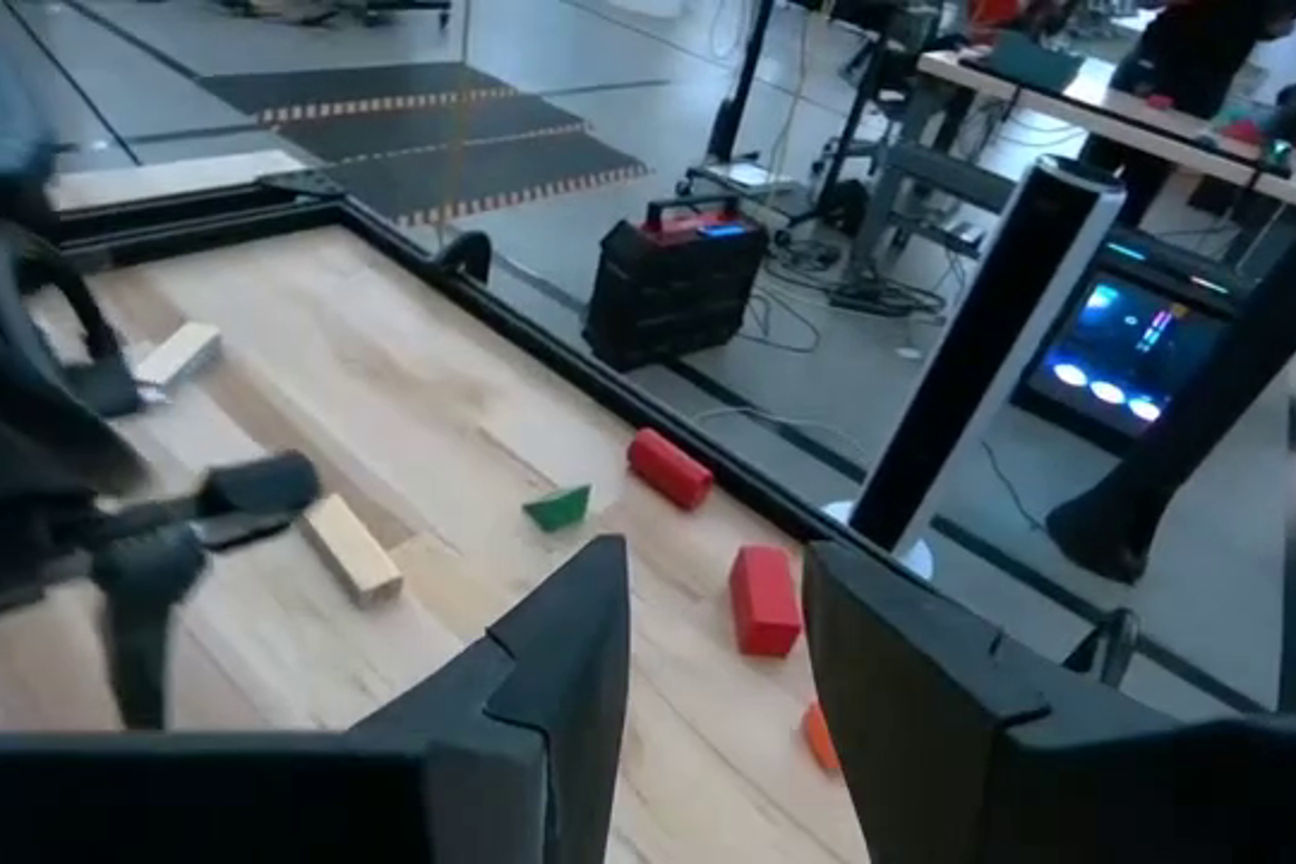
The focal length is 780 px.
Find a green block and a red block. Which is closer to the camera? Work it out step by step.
Green block: at (558, 512), depth ~ 49.7 cm
Red block: at (766, 613), depth ~ 44.7 cm
Compare the depths: 44.7 < 49.7
Answer: red block
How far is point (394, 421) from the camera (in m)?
0.55
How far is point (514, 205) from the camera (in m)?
2.90
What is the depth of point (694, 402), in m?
2.18
